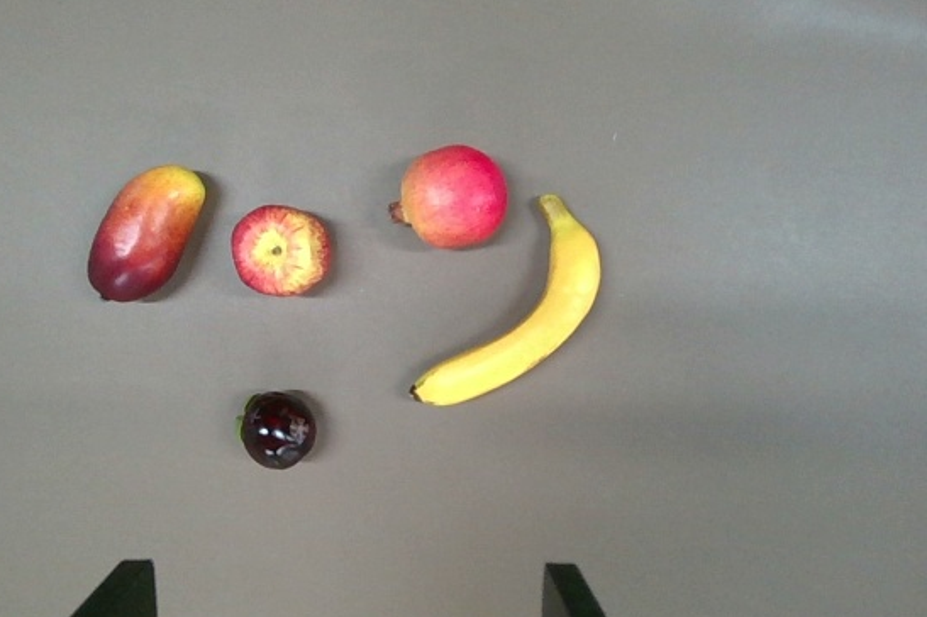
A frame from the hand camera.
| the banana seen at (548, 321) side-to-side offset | Right: 13 cm. |
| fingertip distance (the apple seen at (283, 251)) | 35 cm. |
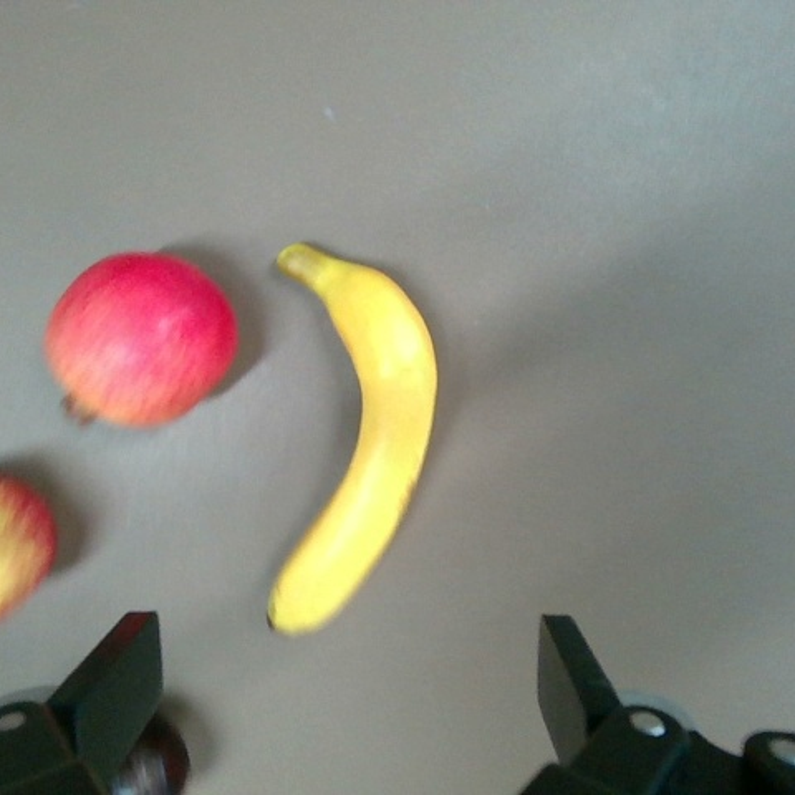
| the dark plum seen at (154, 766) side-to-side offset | Left: 11 cm. |
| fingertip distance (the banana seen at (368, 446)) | 14 cm. |
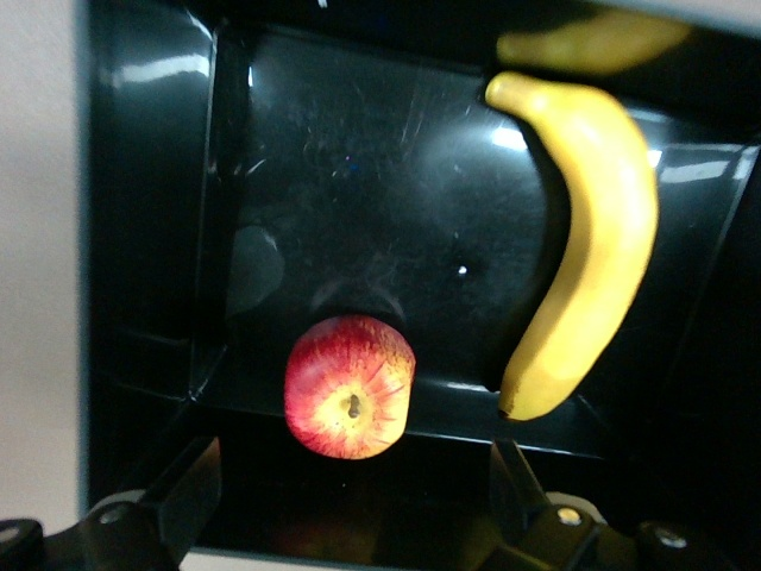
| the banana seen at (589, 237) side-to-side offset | Right: 12 cm. |
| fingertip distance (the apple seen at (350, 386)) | 6 cm. |
